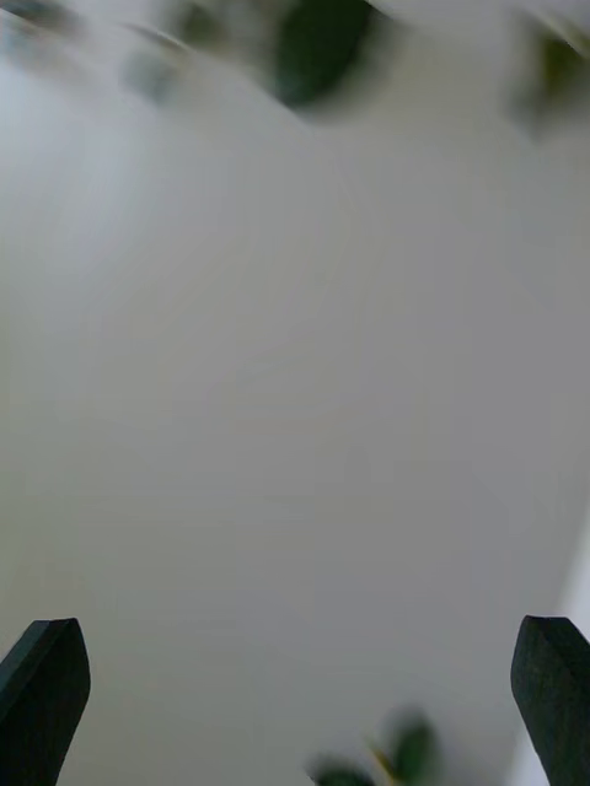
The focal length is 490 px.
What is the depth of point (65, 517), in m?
0.405
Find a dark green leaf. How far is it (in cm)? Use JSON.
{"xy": [314, 47], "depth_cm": 34.5}
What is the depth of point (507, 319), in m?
0.283
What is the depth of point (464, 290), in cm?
29.6
